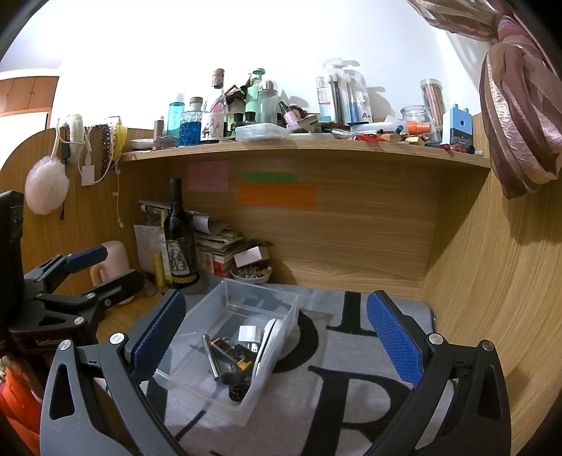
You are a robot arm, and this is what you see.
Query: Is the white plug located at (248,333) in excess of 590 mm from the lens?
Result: nope
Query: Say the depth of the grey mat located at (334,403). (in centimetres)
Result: About 23.0 cm.
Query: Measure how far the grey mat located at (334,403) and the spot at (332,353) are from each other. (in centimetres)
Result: approx 10.8 cm
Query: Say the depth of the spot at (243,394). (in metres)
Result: Somewhere near 0.237 m.
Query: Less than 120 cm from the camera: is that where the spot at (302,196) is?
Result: yep
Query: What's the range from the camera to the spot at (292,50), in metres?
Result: Roughly 0.436 m.
